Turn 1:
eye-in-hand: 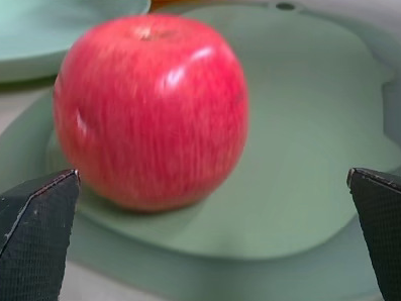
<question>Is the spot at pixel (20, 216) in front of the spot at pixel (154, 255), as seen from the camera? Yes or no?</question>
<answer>Yes.</answer>
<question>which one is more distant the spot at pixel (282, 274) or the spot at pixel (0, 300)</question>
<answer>The spot at pixel (282, 274).</answer>
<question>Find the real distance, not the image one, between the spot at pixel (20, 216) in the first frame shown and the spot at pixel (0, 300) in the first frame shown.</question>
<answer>1.5 cm.</answer>
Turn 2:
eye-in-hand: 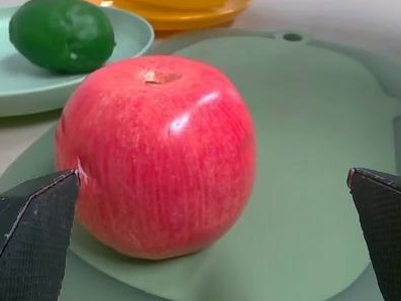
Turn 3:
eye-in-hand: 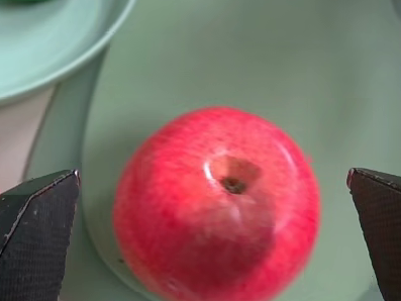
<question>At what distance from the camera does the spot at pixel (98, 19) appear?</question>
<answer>21.6 cm.</answer>
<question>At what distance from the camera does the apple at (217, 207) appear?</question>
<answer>12.3 cm.</answer>
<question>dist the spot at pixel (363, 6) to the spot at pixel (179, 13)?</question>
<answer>12.4 cm.</answer>
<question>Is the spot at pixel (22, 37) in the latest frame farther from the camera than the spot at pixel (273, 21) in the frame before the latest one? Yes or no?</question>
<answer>No.</answer>
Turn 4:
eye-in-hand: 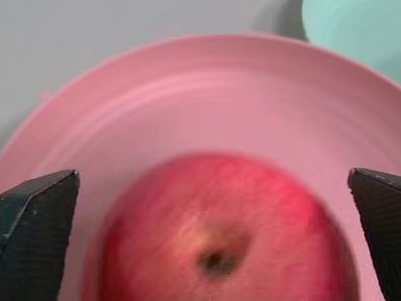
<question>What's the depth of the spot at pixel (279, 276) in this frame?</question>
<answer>8.6 cm.</answer>
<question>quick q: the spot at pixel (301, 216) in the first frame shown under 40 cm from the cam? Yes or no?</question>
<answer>Yes.</answer>
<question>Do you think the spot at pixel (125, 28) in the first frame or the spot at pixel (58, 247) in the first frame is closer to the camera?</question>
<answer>The spot at pixel (58, 247) in the first frame.</answer>
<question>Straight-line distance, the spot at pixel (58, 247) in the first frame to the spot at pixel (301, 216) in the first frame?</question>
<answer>11.1 cm.</answer>
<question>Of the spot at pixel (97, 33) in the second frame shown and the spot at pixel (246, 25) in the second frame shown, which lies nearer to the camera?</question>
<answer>The spot at pixel (97, 33) in the second frame shown.</answer>
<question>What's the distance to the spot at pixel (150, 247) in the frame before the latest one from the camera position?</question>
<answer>12.5 cm.</answer>
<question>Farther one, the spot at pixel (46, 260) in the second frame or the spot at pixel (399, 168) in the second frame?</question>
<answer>The spot at pixel (399, 168) in the second frame.</answer>
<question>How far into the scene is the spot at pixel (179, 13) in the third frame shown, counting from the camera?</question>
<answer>23.7 cm.</answer>
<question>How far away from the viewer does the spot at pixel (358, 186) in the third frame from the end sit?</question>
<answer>9.8 cm.</answer>
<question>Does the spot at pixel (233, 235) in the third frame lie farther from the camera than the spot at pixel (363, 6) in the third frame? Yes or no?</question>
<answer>No.</answer>
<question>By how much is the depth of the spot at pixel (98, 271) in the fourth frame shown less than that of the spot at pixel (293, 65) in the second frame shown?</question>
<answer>22.8 cm.</answer>
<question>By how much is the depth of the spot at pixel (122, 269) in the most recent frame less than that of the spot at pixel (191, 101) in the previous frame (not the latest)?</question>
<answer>12.5 cm.</answer>
